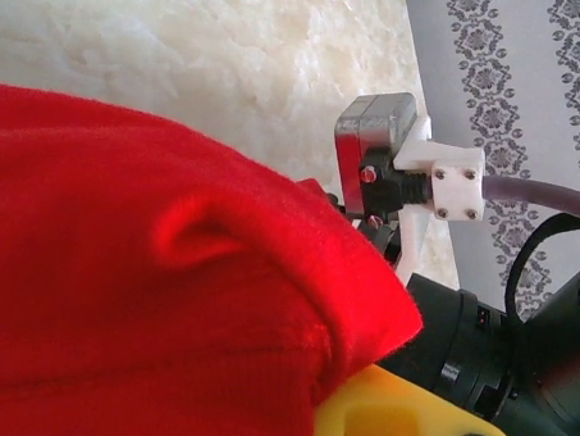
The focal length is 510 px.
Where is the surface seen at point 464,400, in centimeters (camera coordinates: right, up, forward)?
(7.1, -7.4, 20.6)

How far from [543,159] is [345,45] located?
1.131 ft

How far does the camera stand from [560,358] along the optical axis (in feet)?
0.545

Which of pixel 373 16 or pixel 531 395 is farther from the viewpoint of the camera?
pixel 373 16

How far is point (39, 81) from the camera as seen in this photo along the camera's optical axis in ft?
0.906

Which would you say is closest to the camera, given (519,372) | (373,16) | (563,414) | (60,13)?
(563,414)

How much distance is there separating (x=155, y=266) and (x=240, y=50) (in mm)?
372

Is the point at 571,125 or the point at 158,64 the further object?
the point at 571,125

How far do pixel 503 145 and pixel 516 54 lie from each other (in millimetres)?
130

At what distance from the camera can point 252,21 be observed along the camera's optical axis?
16.98 inches

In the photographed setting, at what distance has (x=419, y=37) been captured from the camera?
0.780 meters

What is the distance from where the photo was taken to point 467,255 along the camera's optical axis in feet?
2.547

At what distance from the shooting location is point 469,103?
746 mm

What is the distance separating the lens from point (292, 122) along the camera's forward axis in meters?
0.457

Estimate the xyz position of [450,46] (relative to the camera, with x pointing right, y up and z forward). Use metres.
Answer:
(0.245, 0.261, 0.753)

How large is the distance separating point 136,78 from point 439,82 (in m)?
0.566

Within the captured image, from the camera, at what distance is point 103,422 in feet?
0.205

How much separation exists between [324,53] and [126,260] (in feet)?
1.588

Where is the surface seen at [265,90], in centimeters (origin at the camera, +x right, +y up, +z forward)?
(-2.1, 11.0, 43.2)

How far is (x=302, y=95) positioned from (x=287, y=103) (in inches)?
1.10

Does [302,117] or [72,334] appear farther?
[302,117]

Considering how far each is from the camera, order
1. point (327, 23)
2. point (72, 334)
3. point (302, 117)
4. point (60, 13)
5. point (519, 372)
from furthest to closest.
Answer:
point (327, 23) > point (302, 117) > point (60, 13) > point (519, 372) > point (72, 334)

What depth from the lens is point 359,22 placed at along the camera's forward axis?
1.929ft
